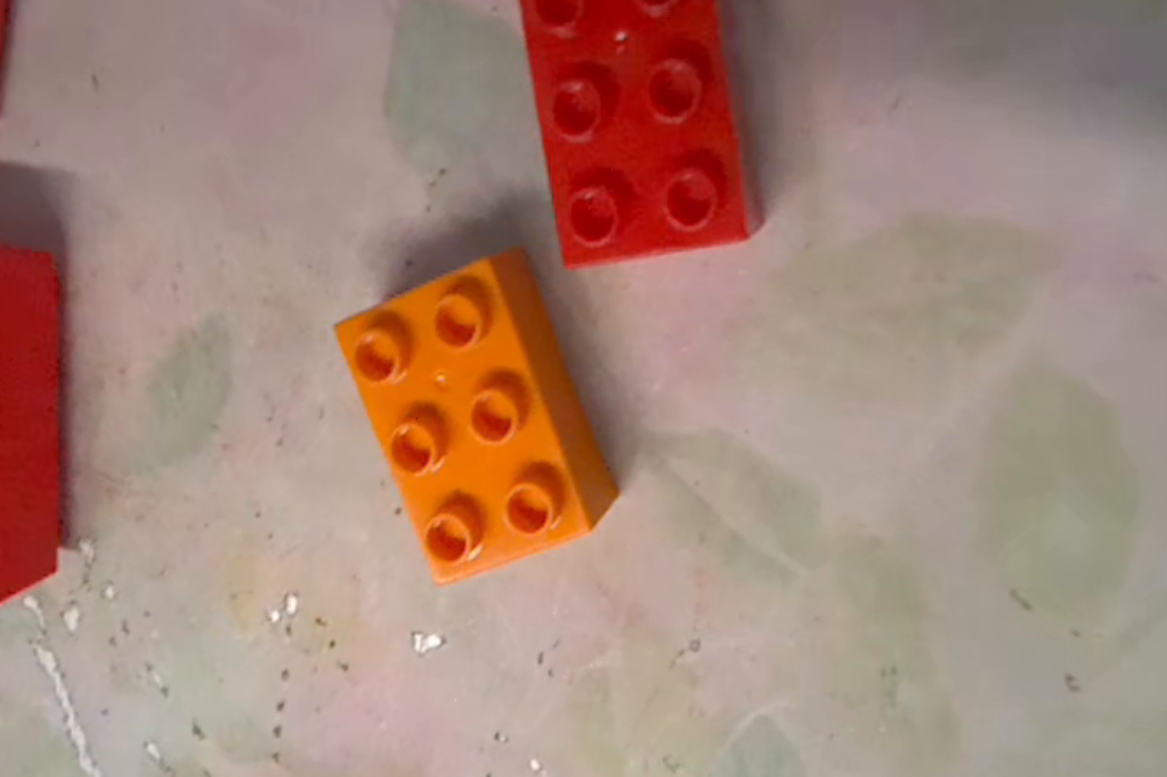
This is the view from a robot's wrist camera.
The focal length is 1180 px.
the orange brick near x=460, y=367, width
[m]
~0.035 m

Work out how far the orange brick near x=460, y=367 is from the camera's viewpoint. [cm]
~20.8 cm

